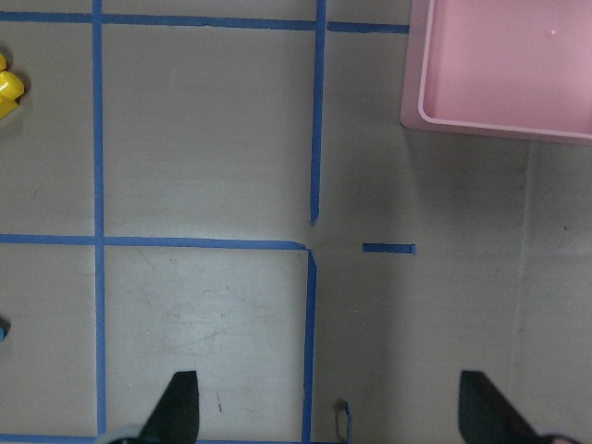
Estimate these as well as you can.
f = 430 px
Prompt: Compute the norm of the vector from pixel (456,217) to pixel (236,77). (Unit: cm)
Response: 28.9

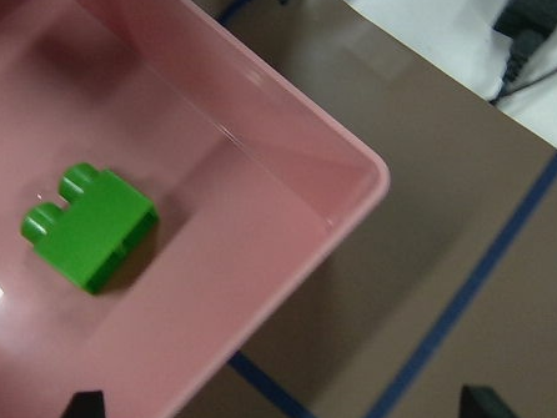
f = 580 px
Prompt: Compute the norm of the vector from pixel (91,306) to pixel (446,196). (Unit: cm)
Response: 22.9

